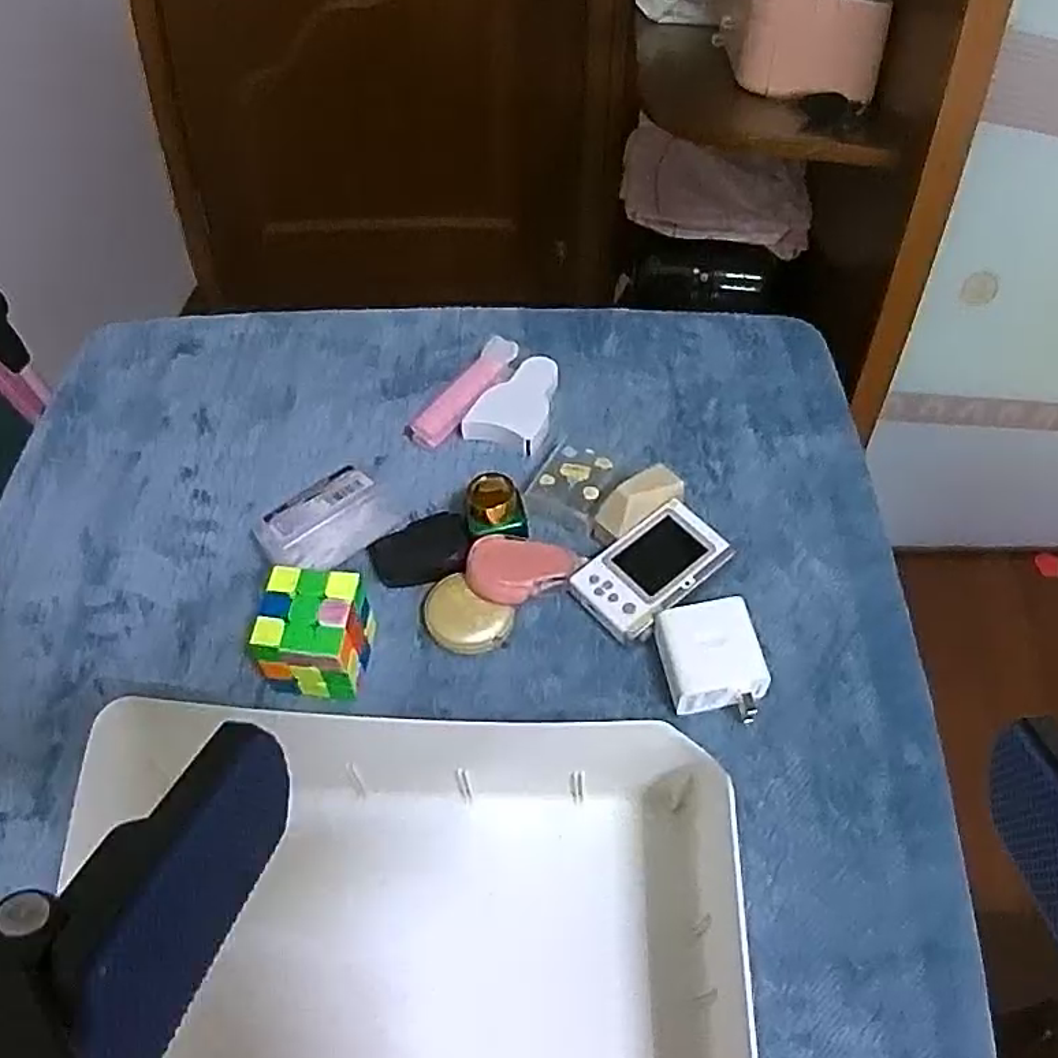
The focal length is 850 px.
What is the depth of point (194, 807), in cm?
8.5
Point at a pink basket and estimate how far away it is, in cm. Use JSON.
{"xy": [815, 25], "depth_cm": 83.1}
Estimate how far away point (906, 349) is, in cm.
101.7
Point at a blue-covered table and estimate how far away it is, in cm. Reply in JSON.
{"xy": [152, 476], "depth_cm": 53.3}
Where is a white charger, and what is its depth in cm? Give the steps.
Location: (712, 656)
Opposite edges: (696, 603), (727, 707)
Span in the image = √((727 − 696)² + (707 − 603)²) = 109 px
Physical span ≈ 6.0 cm
Depth = focal length × physical span ÷ span in the image = 850 × 6.0 ÷ 109 = 46.8 cm
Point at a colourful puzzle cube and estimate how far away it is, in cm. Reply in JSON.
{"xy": [312, 629], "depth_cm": 41.6}
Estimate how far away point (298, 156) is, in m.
1.402
